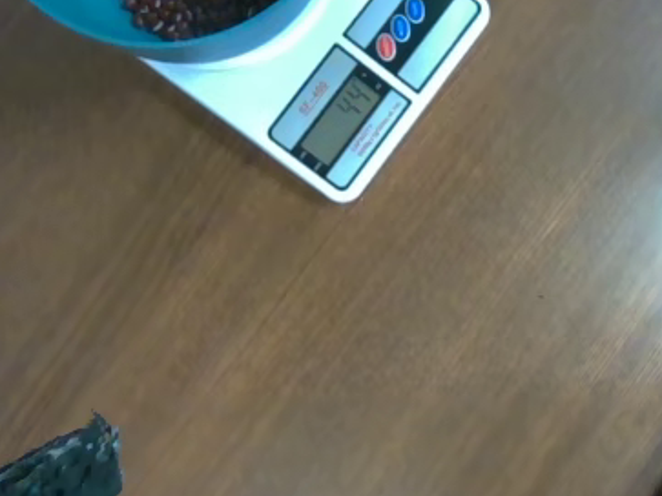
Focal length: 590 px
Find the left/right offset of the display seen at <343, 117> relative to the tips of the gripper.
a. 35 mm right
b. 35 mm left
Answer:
b
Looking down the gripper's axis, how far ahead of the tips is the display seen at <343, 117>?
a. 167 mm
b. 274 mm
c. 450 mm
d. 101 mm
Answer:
b
